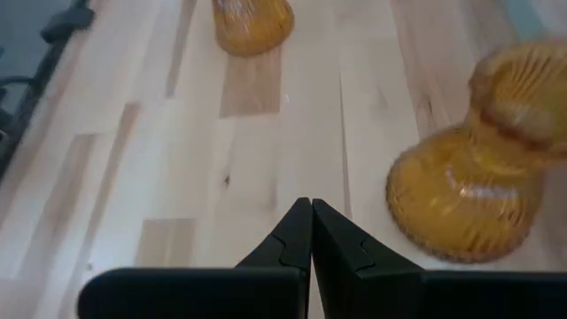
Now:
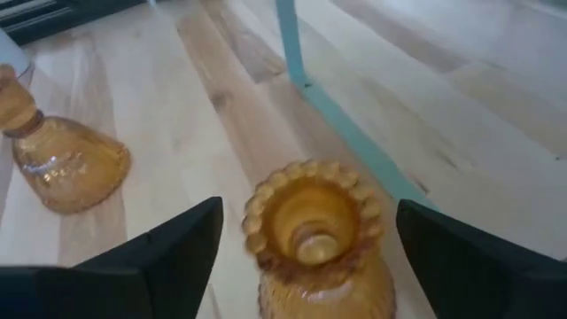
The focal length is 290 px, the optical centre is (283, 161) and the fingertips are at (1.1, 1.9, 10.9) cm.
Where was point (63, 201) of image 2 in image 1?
[234, 43]
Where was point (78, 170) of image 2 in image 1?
[254, 18]
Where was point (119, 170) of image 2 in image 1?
[280, 32]
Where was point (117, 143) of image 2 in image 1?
[286, 2]
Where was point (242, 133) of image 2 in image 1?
[412, 26]
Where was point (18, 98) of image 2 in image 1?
out of view
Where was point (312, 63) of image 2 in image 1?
out of view
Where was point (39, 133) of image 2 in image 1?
out of view
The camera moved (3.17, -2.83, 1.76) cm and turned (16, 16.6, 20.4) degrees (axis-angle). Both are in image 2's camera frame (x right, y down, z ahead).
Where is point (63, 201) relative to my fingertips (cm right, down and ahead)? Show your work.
In image 1: (234, 43)
Lens distortion: small
Corrected for the turn = (234, 43) rotated by (-16, -16.6, -20.4) degrees = (121, 161)
Disparity in x = 121 - 63 = 58 px
Pixels from centre = 121 - 283 = -162 px
Depth = (focal length · move right - pixels from centre · move ahead) / disparity = (290 · 3.17 - (-162) · 1.76) / 58 = (919.3 - (-285.12)) / 58 = 1204.42 / 58 = 20.8 cm
Right of the camera ≈ -16.0 cm
Down from the camera ≈ 2.9 cm
Offset = (right, down, depth) - fingertips = (-16.0, 2.9, 20.8) - (1.1, 1.9, 10.9) = (-17.1, 1.0, 9.9) cm
Between the fingers? no
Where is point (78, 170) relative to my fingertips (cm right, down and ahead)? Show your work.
In image 1: (254, 18)
Lens distortion: small
Corrected for the turn = (254, 18) rotated by (-16, -16.6, -20.4) degrees = (136, 133)
Disparity in x = 136 - 78 = 58 px
Pixels from centre = 136 - 283 = -147 px
Depth = (focal length · move right - pixels from centre · move ahead) / disparity = (290 · 3.17 - (-147) · 1.76) / 58 = (919.3 - (-258.72)) / 58 = 1178.02 / 58 = 20.3 cm
Right of the camera ≈ -14.5 cm
Down from the camera ≈ 0.6 cm
Offset = (right, down, depth) - fingertips = (-14.5, 0.6, 20.3) - (1.1, 1.9, 10.9) = (-15.6, -1.3, 9.4) cm
Between the fingers? no
